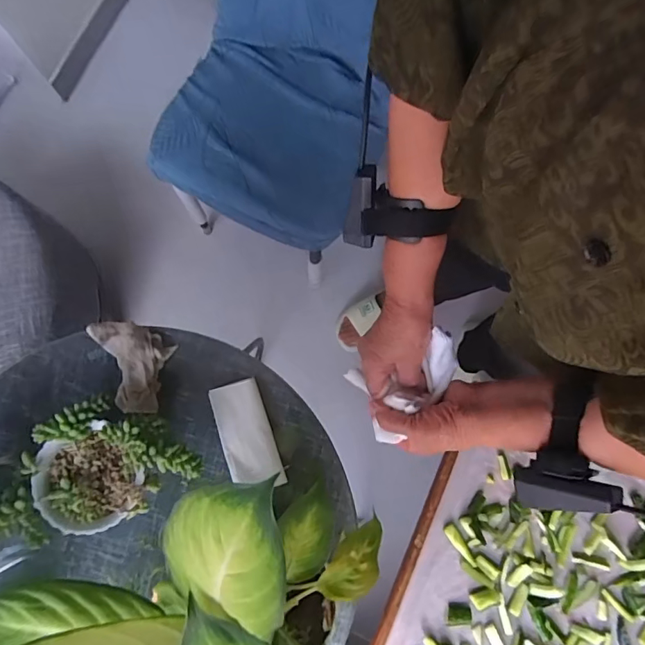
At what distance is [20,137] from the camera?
127.5 centimetres

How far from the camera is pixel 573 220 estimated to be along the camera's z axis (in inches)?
8.72

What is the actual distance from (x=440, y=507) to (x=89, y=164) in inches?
54.05

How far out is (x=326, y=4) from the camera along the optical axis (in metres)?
0.793

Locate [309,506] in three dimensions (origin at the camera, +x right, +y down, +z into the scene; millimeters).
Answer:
(-10, 142, 356)

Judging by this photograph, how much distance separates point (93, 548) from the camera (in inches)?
22.95

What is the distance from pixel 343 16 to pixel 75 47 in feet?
2.816

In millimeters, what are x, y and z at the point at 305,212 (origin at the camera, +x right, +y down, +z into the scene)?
(-30, -197, 826)

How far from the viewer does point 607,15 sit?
0.538ft

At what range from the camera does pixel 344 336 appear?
3.766 ft

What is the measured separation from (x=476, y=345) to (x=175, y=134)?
78.3 cm

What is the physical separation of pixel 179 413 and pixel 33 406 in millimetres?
190

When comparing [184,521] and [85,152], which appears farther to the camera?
[85,152]

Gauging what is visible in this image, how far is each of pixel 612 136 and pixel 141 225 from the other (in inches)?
60.51

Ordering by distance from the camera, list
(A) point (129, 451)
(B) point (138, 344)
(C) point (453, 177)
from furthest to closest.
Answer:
(B) point (138, 344) > (A) point (129, 451) > (C) point (453, 177)

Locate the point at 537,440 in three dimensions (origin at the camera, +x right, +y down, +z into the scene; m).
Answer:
(0.169, 0.093, 0.364)

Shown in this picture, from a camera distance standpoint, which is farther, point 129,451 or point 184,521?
point 129,451

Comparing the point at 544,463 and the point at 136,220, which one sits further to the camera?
the point at 136,220

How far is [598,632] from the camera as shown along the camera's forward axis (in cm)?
61.3

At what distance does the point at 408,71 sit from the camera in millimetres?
295

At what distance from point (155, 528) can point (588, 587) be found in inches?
22.96

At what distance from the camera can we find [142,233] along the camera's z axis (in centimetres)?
152.8

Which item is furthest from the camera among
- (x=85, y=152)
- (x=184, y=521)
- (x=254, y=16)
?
(x=85, y=152)
